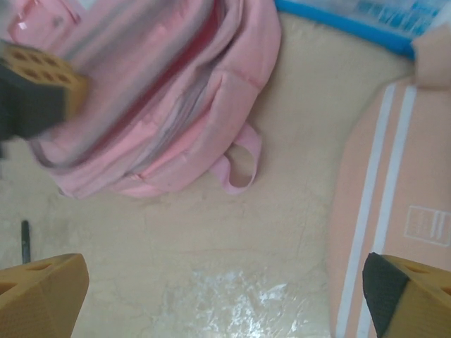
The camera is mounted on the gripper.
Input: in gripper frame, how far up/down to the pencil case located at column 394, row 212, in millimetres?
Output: down 44
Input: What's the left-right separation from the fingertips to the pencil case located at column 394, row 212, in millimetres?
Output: right 122
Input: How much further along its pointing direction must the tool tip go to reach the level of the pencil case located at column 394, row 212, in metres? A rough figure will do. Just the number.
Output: 0.10
